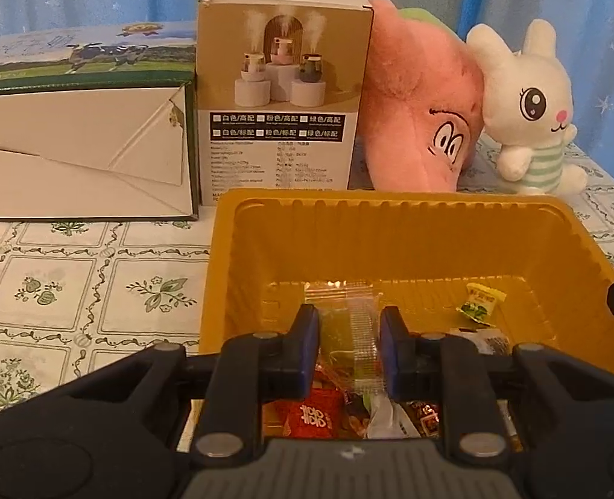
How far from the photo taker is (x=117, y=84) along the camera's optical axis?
0.973ft

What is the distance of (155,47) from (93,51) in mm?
60

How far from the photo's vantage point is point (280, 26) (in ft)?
0.990

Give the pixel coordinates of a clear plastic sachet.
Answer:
(357, 332)

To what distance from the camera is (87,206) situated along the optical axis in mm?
356

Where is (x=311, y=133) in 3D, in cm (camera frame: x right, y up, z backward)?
(0.3, 9.6, -36.5)

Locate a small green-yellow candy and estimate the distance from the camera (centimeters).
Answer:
(481, 302), 31.4 centimeters

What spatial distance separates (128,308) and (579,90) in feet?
2.304

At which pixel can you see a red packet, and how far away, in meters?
[316, 414], 0.227 meters

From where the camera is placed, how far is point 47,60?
32.9 cm

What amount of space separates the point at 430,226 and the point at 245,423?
0.904ft

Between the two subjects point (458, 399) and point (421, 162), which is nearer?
point (458, 399)

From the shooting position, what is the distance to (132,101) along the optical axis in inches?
12.01

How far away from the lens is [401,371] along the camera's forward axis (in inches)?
3.81

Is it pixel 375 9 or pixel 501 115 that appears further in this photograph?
pixel 501 115

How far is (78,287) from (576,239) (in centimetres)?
38.0

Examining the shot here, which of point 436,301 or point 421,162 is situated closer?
point 436,301

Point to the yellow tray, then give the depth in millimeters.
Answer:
[412,236], 325 millimeters

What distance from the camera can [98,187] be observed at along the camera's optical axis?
1.139 ft

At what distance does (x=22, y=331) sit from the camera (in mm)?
275

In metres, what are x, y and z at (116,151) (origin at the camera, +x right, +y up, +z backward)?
(-0.153, 0.074, -0.329)
